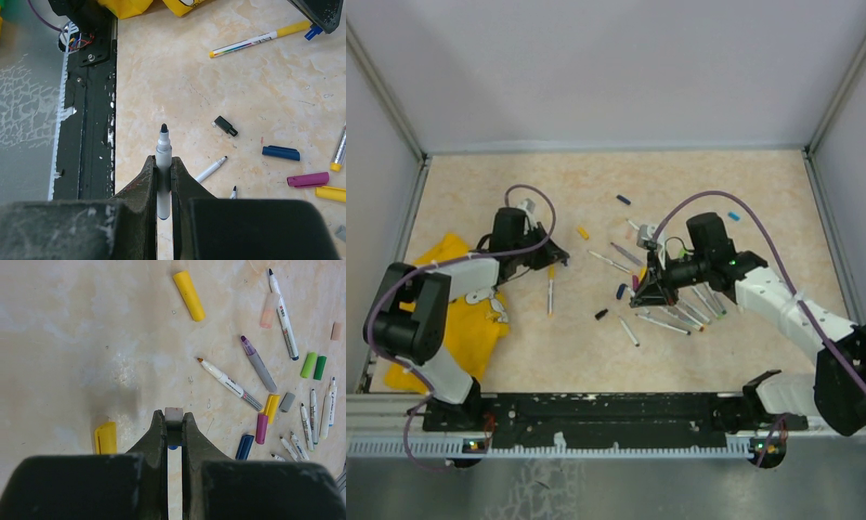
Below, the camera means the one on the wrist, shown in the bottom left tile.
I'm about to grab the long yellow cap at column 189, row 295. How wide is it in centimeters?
1.2 cm
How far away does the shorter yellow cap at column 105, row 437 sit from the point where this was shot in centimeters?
14.9 cm
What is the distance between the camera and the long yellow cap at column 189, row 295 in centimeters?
17.0 cm
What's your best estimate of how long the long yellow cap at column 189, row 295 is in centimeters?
4.1 cm
